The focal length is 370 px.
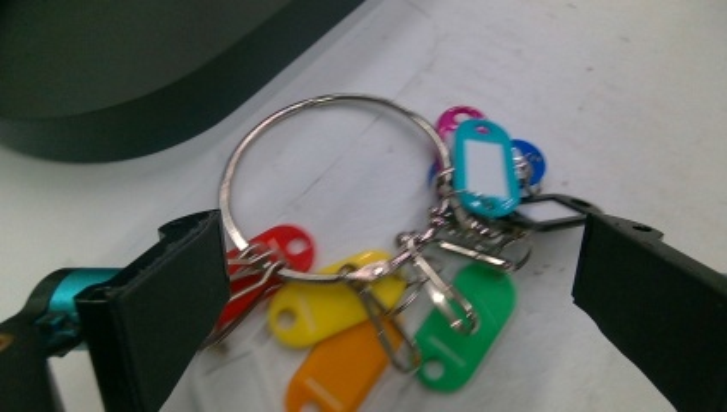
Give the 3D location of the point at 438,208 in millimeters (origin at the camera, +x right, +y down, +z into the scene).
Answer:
(26, 1, 131)

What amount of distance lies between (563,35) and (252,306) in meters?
0.20

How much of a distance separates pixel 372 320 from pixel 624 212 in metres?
0.11

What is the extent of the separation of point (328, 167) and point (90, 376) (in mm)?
106

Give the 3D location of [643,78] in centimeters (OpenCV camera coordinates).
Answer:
(13.7, -6.3, 18.0)

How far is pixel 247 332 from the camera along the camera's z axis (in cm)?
12.4

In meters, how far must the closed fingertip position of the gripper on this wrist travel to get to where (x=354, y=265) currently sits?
0.02

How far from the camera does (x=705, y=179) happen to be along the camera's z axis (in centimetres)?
15.8

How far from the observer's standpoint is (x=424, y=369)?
12.2cm

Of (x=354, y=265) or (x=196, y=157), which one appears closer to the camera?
(x=354, y=265)

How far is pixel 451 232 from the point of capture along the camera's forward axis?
130 millimetres

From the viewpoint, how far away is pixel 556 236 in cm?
14.4

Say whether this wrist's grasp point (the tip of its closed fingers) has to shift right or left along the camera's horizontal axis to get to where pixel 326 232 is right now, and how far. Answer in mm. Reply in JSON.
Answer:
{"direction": "left", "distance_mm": 24}

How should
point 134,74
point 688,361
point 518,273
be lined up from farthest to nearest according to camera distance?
point 134,74 → point 518,273 → point 688,361

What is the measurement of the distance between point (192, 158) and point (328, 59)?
0.08 metres

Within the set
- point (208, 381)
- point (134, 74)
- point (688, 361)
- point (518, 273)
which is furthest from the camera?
point (134, 74)

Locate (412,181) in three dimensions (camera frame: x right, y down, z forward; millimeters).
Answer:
(20, -10, 152)

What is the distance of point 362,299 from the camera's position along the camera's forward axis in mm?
122

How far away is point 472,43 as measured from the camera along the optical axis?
185 millimetres

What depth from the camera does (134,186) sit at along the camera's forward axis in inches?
5.78

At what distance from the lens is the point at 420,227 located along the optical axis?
0.472ft

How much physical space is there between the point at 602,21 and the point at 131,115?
22.9cm

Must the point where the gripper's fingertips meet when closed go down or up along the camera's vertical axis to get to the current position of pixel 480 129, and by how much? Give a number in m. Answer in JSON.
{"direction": "up", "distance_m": 0.037}

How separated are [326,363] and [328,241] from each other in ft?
0.14

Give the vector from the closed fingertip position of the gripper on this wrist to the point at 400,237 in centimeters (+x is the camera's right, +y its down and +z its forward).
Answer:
(0.3, 0.3, 1.4)

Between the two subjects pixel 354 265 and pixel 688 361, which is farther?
pixel 354 265

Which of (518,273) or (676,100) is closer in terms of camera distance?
(518,273)
